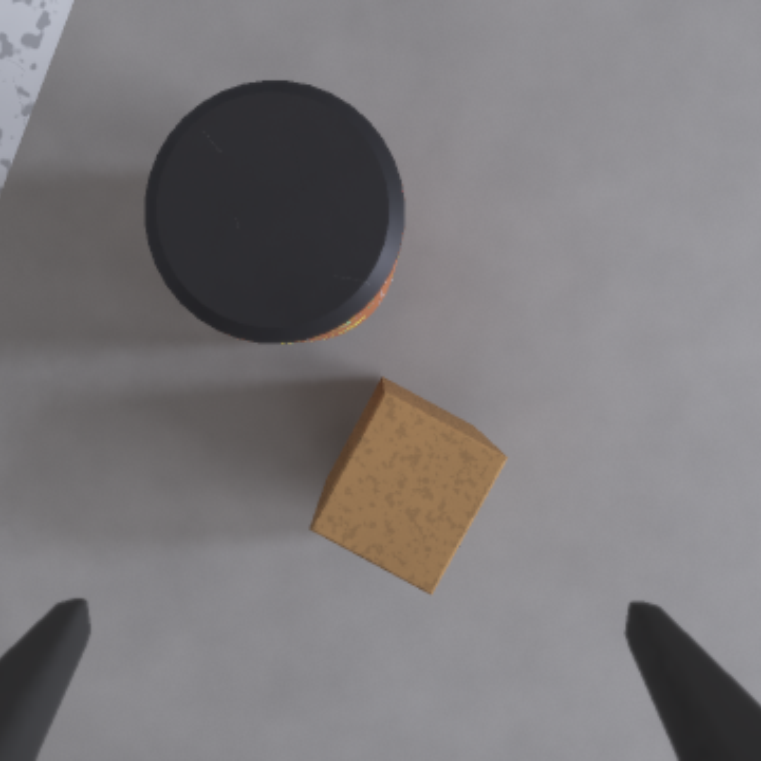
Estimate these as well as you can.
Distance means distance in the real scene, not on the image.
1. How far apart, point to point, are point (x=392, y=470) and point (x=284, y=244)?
approximately 0.07 m
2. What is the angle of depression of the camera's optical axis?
approximately 87°
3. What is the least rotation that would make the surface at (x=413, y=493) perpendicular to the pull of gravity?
approximately 0°
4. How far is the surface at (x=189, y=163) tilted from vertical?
approximately 90°
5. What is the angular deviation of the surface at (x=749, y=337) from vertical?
approximately 90°
